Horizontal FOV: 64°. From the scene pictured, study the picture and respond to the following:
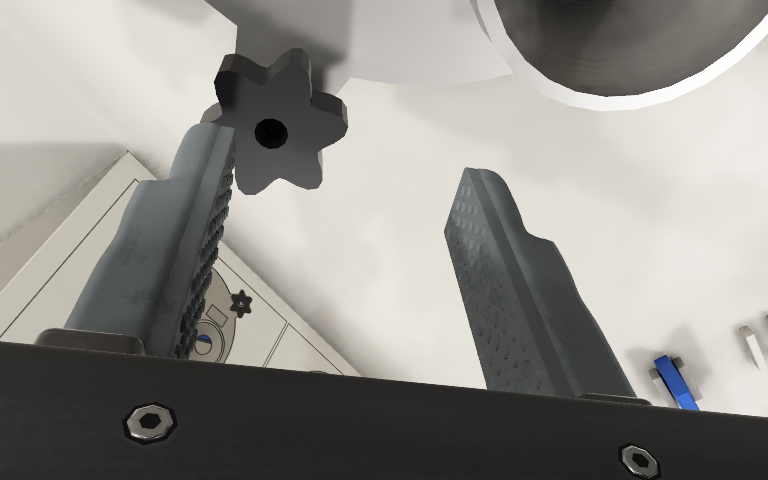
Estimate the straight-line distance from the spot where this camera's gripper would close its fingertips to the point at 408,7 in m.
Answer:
0.055

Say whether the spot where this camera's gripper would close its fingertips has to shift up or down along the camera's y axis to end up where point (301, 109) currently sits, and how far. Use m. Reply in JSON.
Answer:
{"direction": "up", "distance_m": 0.019}

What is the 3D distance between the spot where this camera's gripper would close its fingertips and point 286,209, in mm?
135

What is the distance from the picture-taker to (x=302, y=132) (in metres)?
0.160

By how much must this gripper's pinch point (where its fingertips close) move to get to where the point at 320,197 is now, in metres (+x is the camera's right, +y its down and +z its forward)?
(-0.020, -0.005, 0.128)

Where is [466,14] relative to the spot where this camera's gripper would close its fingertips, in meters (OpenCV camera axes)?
(0.032, -0.048, 0.019)

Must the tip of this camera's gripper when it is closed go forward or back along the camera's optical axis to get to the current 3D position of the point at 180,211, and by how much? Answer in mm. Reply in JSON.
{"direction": "back", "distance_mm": 45}

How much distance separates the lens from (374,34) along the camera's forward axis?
0.172 m

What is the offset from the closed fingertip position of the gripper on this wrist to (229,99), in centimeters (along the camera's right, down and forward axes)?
(-2.9, -2.1, 0.2)

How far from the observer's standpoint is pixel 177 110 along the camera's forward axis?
0.251m

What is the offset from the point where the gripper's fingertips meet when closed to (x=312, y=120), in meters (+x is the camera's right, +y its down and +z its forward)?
(-0.009, -0.017, 0.007)

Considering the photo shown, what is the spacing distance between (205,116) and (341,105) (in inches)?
1.42

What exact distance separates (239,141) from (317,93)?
0.081 ft

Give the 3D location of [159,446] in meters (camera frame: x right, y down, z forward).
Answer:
(-0.020, 0.019, 0.055)

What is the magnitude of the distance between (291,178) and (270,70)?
0.094 ft

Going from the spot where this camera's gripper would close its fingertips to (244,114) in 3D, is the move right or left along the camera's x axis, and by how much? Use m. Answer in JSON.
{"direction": "left", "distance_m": 0.026}

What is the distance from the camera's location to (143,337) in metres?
0.082

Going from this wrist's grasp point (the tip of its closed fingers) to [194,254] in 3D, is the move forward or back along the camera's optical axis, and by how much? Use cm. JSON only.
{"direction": "back", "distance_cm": 5.2}

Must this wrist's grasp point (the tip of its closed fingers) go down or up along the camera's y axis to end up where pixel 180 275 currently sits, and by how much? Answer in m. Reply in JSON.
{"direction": "down", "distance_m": 0.020}

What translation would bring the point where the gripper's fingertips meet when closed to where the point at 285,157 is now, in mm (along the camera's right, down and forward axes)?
(-17, -8, 12)
